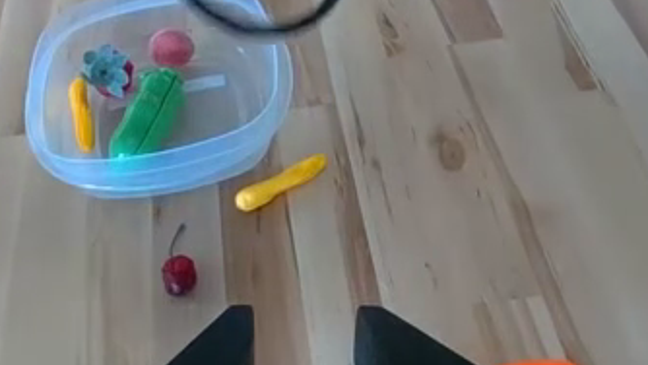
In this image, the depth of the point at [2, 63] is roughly 50 centimeters.
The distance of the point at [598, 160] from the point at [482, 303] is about 13 centimeters.
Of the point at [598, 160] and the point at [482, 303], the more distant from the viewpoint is the point at [598, 160].
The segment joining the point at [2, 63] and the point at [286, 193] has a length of 27 centimeters.
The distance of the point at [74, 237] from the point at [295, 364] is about 17 centimeters.
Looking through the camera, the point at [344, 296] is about 36 centimeters away.
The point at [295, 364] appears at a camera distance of 34 centimeters.
